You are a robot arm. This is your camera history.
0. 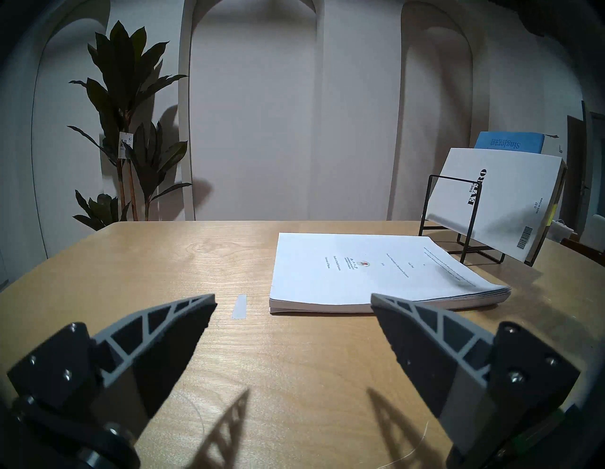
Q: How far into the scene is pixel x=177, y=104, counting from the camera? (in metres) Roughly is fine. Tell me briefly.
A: Approximately 1.1 m.
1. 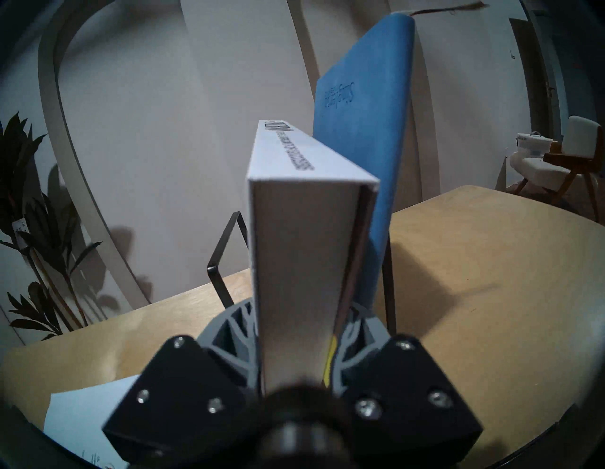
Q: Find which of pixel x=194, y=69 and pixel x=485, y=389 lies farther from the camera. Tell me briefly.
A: That's pixel x=194, y=69.
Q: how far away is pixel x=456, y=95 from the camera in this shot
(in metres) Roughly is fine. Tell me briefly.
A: Close to 1.3 m.
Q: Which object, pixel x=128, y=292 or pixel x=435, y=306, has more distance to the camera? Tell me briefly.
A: Pixel x=128, y=292 is the farther one.
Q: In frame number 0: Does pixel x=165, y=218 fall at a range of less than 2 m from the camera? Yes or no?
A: Yes
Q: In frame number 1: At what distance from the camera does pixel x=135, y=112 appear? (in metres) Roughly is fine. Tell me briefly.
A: I'd say 1.0 m.
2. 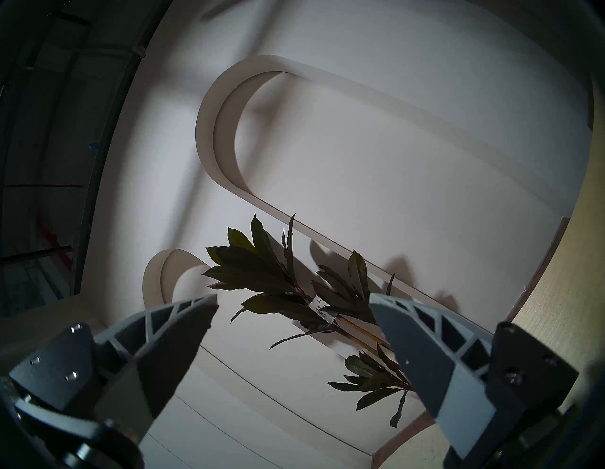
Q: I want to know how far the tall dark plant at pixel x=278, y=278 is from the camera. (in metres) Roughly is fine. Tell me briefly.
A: 1.0 m.
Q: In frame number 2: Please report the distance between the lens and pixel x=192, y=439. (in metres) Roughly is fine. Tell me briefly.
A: Roughly 1.7 m.
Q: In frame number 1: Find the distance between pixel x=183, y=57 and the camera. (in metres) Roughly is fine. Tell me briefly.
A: Looks like 1.0 m.
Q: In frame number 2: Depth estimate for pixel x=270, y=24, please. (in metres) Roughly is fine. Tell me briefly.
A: Maybe 1.1 m.
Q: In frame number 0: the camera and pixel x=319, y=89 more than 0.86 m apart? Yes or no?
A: Yes
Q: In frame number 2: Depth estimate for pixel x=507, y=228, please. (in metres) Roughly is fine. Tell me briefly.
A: The depth is 1.1 m.
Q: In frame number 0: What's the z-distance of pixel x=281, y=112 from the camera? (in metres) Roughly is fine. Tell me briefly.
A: 1.4 m.
